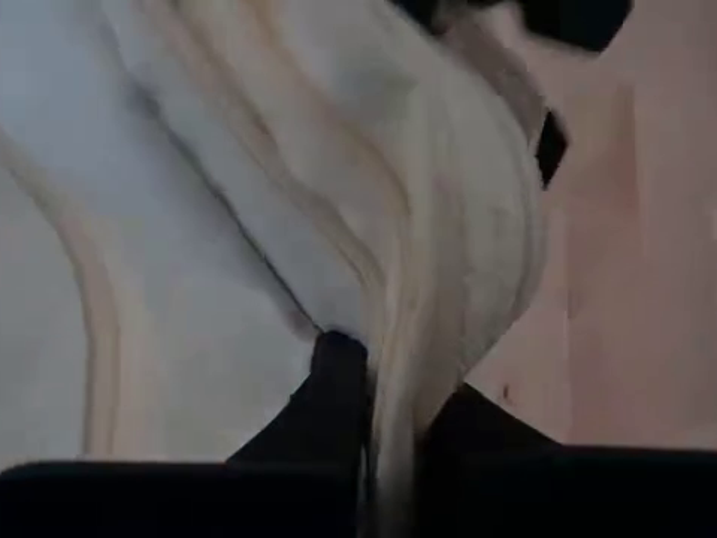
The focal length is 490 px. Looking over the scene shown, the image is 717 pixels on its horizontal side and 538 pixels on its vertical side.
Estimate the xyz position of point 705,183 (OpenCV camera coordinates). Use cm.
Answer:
(21.8, -5.4, 32.3)

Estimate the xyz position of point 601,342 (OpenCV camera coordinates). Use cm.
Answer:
(14.8, 4.5, 30.9)

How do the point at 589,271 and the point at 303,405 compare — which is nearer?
the point at 303,405

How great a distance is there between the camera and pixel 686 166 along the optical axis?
0.324m

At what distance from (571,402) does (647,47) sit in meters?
0.238

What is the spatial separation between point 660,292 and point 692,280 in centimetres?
2.1

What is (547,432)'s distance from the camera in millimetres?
301

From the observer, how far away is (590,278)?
0.314m

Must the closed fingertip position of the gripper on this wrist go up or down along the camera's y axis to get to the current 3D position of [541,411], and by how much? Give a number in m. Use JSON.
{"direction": "down", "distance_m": 0.067}

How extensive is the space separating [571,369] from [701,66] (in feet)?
0.708

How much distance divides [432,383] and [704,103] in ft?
1.155

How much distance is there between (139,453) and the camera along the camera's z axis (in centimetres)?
20.2

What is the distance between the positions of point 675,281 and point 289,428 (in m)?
0.324

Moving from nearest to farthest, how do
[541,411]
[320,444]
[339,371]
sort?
[320,444] → [339,371] → [541,411]

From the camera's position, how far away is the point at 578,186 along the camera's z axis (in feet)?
1.055

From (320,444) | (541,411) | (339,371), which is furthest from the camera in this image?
(541,411)

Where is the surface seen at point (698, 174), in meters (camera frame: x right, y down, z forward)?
(0.214, -0.060, 0.324)

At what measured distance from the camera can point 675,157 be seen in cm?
32.5

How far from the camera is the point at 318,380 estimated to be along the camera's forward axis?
7.9cm

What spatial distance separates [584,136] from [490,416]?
307mm

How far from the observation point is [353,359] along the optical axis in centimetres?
8.8

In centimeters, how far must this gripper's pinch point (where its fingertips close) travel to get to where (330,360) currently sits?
2.3

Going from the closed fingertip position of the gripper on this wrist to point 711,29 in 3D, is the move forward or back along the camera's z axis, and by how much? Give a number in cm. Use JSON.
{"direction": "forward", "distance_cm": 22.7}

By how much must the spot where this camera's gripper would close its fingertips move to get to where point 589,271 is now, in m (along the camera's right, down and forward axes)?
(0.143, -0.019, 0.205)

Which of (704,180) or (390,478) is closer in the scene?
(390,478)

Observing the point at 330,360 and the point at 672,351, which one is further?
the point at 672,351

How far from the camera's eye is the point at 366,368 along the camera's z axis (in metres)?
0.084
